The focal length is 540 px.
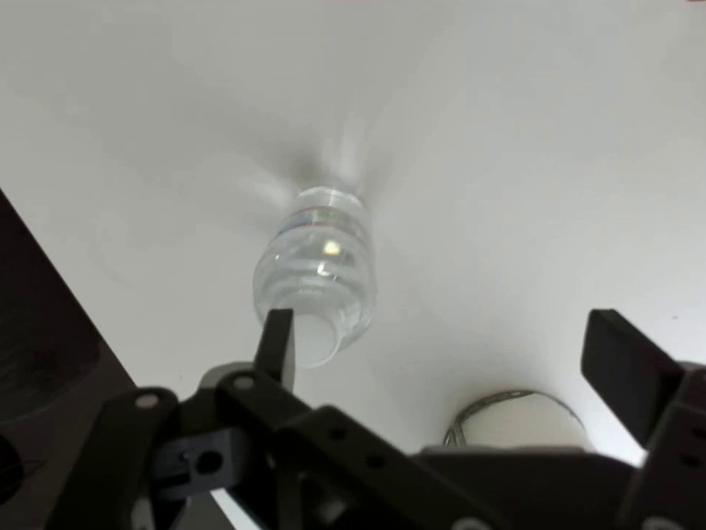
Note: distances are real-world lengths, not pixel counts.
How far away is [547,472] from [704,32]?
0.384 meters

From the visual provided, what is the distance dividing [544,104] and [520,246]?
0.104 metres

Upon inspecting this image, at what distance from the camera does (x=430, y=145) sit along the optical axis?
389mm

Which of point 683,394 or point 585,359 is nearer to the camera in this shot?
point 683,394

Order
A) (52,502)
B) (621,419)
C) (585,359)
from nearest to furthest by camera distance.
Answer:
(621,419)
(585,359)
(52,502)

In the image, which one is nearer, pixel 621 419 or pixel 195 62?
pixel 621 419

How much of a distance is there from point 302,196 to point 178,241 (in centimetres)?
10.8

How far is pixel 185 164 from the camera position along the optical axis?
395mm

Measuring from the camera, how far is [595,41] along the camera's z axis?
0.364 metres

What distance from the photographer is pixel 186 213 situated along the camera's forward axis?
1.337 ft

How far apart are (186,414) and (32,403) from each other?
87.2 cm

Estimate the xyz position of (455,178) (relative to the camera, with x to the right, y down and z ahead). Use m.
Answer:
(0.075, -0.063, 0.396)

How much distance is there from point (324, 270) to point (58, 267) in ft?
0.943

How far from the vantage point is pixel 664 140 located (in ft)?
1.267

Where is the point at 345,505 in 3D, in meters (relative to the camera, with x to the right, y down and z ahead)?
(-0.001, 0.036, 0.081)

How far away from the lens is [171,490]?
110 mm

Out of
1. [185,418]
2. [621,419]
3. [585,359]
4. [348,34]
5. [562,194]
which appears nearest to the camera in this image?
[185,418]

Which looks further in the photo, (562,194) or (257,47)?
(562,194)

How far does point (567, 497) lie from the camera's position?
0.086 m

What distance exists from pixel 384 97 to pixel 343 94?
2.9cm

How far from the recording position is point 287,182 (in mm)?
399

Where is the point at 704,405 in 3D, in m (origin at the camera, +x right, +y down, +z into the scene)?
(0.069, 0.028, 0.108)

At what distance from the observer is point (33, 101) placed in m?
0.382
